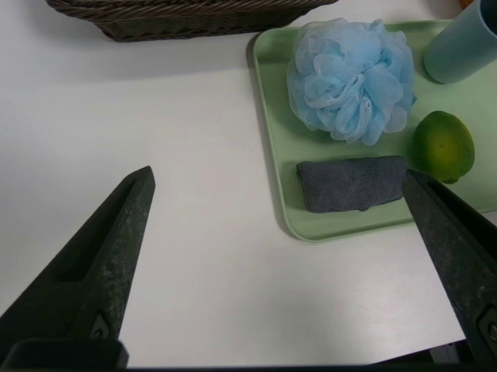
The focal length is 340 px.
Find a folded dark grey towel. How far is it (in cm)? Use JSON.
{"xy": [353, 183], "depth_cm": 34.8}
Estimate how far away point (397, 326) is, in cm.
37.8
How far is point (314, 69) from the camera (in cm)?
33.0
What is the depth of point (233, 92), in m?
0.406
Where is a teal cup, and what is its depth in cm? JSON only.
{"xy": [479, 43], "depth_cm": 36.4}
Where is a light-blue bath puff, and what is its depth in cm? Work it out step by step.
Pixel: (350, 79)
Edges: (348, 143), (354, 21)
Size in pixels = √((354 − 348)² + (143 − 21)²) = 122 px
Actual size ≈ 11.7 cm
Distance = focal length × actual size ÷ size in pixels = 340 × 11.7 ÷ 122 = 32.6 cm
